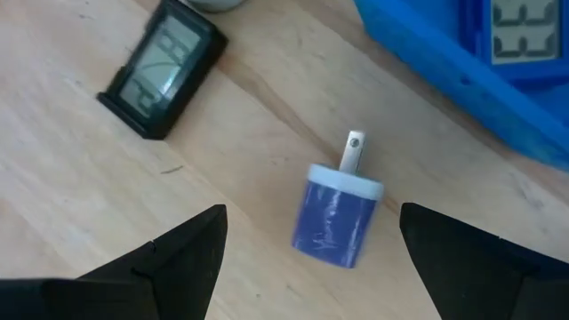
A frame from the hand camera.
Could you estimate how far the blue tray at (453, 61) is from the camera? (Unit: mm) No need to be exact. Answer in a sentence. Looking through the camera, the blue tray at (453, 61) is about 72 mm away.
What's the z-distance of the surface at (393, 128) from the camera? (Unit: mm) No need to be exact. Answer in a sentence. The surface at (393, 128) lies at roughly 126 mm from the camera.
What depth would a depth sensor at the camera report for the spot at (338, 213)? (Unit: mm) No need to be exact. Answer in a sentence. The range from the camera to the spot at (338, 213) is 101 mm.
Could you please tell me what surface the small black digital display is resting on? A light wooden surface
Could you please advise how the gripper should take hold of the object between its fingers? Centre the fingers on either side of its wider body and close them gently, keeping clear of the thin metal prong.
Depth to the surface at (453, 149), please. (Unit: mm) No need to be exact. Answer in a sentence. Along the camera's viewing axis, the surface at (453, 149) is 121 mm out.
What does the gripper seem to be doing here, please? Reaching to pick up a small object
